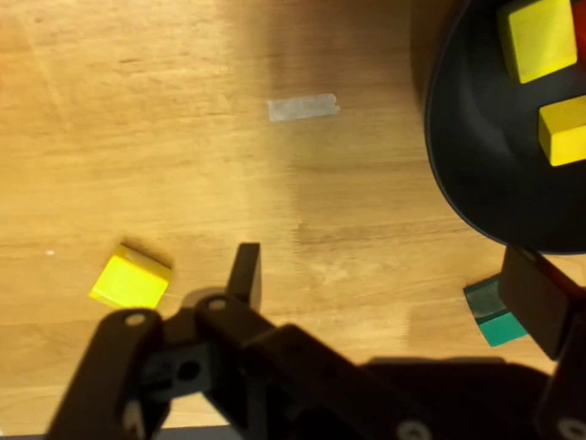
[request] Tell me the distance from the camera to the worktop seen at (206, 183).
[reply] It's 290 millimeters away.
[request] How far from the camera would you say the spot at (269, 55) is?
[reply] I'd estimate 247 millimeters.
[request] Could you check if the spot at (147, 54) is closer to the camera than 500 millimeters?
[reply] yep
